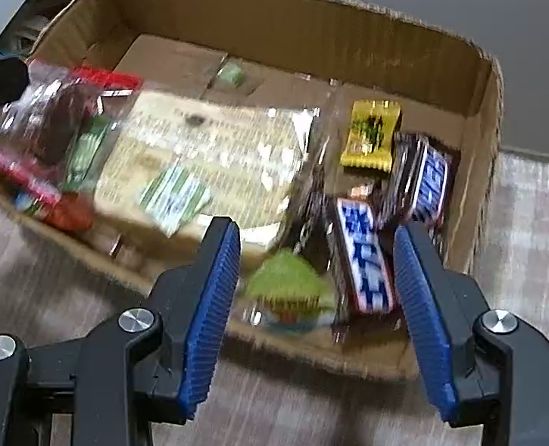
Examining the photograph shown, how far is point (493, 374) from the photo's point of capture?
0.243 feet

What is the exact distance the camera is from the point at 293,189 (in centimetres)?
22.0

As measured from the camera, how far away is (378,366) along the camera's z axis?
165 millimetres

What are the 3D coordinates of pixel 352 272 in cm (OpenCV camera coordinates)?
(3.5, 2.4, 21.2)

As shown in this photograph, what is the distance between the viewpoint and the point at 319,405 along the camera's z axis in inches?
8.73

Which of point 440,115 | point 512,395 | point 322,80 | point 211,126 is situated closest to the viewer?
point 512,395

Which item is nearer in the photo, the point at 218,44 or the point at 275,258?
the point at 275,258

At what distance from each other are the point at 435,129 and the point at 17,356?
243mm

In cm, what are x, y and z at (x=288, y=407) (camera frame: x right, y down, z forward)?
(0.6, 9.4, 22.3)

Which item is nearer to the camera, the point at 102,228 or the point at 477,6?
the point at 102,228

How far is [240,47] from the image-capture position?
28.6 centimetres

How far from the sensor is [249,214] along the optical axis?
0.716 ft

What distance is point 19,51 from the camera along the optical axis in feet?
2.283

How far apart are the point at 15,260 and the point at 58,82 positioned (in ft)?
0.392

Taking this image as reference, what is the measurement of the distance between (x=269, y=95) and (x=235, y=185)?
86 mm

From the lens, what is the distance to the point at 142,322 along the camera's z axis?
85 mm

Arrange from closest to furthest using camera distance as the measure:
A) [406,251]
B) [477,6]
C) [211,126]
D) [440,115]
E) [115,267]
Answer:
[406,251] < [115,267] < [211,126] < [440,115] < [477,6]

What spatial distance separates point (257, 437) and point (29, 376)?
0.168 metres

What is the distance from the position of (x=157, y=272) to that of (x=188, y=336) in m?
0.172

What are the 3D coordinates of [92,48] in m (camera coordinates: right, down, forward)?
(-0.128, -0.113, 0.287)

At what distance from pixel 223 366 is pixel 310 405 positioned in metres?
0.048

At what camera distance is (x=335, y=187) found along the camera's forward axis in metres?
0.250

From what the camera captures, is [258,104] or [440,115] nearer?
[440,115]
